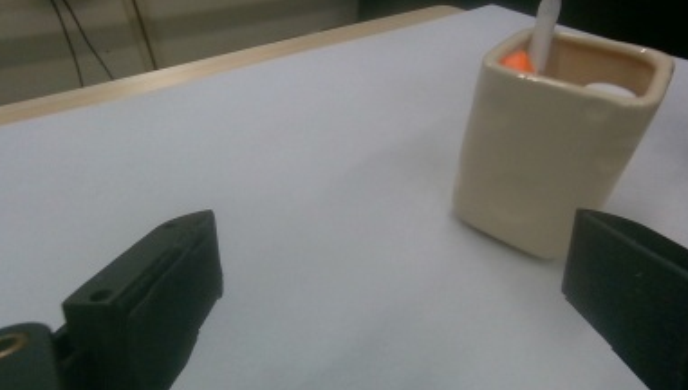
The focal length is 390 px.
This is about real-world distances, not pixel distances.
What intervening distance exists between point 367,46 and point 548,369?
420 mm

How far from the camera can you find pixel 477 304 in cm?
21.4

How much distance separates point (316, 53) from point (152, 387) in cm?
45.8

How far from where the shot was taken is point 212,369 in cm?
18.7

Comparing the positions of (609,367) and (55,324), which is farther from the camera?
(55,324)

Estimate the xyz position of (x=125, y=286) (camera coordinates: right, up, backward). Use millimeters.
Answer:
(-34, -14, -62)

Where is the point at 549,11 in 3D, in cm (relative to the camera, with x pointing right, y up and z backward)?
(11.7, 10.4, -21.9)

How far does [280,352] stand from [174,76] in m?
0.40

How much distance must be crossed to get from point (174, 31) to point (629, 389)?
1578mm

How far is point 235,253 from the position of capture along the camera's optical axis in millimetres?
241

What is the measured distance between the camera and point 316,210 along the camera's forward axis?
27.1 centimetres

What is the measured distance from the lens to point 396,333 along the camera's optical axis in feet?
0.66

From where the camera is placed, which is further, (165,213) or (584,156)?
(165,213)

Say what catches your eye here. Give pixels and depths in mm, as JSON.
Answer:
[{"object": "cup", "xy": [557, 138], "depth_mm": 183}]

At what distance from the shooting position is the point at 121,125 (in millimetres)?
354

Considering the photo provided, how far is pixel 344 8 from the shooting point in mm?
1846

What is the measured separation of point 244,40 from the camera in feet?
5.24

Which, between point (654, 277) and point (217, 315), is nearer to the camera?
point (654, 277)
